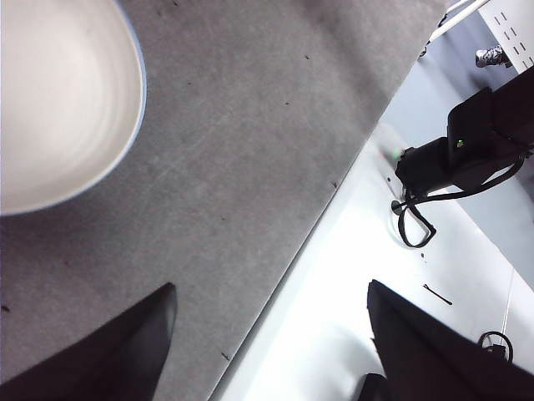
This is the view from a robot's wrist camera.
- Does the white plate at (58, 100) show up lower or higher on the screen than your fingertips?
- higher
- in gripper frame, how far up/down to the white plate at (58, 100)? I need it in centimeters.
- 4.3 cm up
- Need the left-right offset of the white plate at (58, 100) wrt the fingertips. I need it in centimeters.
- 15.6 cm to the left
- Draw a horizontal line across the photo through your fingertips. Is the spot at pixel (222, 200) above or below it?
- above
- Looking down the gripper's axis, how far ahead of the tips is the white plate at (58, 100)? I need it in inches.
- 7.0 in
